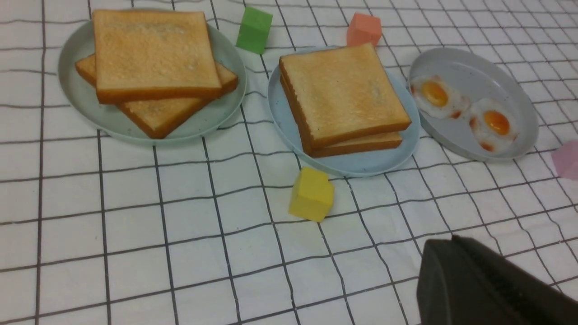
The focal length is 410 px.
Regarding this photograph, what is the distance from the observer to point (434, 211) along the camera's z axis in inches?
17.57

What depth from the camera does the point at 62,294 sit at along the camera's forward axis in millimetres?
313

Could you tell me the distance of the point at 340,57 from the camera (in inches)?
18.50

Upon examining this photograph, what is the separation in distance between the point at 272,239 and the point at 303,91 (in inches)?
6.38

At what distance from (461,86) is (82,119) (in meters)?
0.48

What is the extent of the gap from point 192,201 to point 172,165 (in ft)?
0.14

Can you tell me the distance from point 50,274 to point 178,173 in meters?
0.13

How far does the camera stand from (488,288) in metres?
0.09

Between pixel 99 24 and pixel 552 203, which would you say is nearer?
pixel 99 24

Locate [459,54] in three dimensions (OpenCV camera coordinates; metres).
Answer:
(0.242, -0.163, 0.590)

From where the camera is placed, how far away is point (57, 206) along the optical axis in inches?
13.68

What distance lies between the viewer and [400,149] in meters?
0.48

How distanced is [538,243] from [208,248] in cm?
36.5

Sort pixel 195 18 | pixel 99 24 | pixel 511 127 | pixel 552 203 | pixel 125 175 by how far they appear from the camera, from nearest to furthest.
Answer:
pixel 125 175, pixel 99 24, pixel 195 18, pixel 552 203, pixel 511 127

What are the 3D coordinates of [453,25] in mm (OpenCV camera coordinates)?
(258, -226, 652)

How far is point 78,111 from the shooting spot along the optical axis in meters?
0.39

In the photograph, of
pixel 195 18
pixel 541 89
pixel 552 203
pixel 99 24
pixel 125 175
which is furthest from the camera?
pixel 541 89

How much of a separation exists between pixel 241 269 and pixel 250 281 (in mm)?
13

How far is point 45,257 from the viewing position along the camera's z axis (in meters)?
0.32

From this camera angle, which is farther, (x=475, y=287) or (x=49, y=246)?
(x=49, y=246)

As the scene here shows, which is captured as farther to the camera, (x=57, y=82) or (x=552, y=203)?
(x=552, y=203)

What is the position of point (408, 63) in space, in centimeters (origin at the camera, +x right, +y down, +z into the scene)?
(16.5, -14.6, 57.3)

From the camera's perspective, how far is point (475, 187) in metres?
0.48
